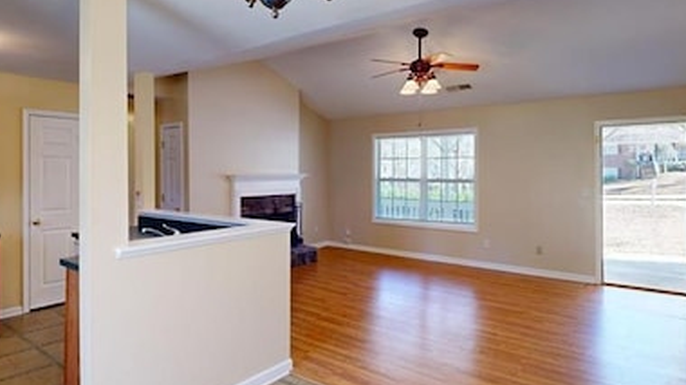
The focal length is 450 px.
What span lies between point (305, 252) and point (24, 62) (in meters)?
4.36

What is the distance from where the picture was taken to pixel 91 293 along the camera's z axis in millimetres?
2090

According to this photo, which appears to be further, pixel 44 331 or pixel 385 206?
pixel 385 206

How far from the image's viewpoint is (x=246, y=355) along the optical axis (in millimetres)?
2899

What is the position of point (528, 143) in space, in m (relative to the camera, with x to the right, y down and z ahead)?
(2.55, -0.69, 6.44)

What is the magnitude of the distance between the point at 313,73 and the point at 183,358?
499 cm

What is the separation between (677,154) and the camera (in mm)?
8078

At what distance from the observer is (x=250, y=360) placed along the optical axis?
2.92 m

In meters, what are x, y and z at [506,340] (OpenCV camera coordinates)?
(1.34, 1.22, 3.94)

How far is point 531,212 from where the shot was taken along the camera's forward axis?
6435mm

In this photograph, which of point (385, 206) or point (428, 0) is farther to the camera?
point (385, 206)

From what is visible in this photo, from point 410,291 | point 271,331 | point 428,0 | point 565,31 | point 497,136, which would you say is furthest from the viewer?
point 497,136

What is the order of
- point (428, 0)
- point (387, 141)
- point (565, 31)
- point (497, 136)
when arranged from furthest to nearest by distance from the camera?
point (387, 141)
point (497, 136)
point (565, 31)
point (428, 0)

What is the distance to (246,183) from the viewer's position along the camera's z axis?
6.37m

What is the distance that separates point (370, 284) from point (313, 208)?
2.74m

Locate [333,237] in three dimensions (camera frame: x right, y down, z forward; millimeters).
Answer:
(-219, 826, 8538)

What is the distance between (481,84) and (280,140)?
3013mm

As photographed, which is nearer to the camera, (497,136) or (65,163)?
(65,163)

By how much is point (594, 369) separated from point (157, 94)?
223 inches

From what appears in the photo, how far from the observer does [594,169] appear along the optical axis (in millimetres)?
5920

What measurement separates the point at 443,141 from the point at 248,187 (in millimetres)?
3185

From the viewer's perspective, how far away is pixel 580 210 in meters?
6.04

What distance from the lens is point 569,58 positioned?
204 inches
